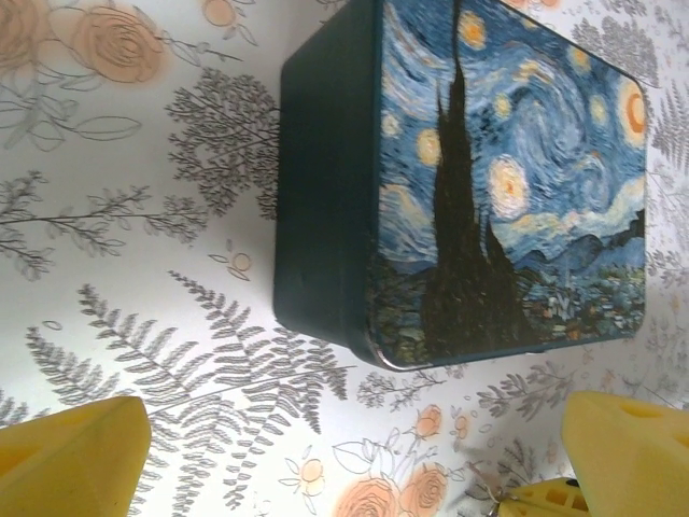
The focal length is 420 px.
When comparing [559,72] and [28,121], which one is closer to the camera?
[28,121]

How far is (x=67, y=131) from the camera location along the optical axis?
0.462 feet

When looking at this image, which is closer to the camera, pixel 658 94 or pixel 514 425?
pixel 514 425

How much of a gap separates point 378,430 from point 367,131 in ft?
0.501

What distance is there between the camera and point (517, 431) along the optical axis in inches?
10.70

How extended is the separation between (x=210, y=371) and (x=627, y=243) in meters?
0.199

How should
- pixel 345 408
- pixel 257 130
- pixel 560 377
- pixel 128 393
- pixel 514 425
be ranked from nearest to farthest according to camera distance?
pixel 128 393 → pixel 257 130 → pixel 345 408 → pixel 514 425 → pixel 560 377

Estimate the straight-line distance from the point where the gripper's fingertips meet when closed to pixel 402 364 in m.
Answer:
0.033

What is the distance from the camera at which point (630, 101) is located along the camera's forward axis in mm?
204

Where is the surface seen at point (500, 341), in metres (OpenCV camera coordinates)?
(0.054, 0.029, 0.147)

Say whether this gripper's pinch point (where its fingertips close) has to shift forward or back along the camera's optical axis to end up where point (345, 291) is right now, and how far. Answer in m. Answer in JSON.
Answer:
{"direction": "forward", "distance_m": 0.032}

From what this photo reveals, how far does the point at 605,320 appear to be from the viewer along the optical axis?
0.188 meters

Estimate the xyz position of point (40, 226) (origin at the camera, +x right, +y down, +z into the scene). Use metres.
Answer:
(-0.101, -0.011, 0.136)

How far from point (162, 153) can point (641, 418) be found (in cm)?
16.3

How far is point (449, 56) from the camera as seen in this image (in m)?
0.135

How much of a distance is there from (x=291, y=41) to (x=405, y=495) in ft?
0.760

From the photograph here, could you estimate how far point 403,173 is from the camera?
12.4 centimetres

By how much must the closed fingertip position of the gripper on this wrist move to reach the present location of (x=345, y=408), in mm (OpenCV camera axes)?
(-3, 37, 106)

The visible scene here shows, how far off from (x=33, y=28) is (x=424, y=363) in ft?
0.545

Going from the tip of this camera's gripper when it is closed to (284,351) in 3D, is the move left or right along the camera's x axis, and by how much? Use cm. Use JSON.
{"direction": "left", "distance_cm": 3.0}

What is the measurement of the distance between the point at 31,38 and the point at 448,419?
0.822 feet

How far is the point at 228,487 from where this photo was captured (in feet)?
0.555

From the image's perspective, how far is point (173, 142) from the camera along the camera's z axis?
0.524 ft

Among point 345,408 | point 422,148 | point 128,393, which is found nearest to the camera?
point 422,148

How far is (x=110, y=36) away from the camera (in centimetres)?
14.8

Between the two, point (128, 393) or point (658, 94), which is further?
point (658, 94)

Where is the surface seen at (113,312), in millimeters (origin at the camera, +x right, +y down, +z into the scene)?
(-83, 19, 148)
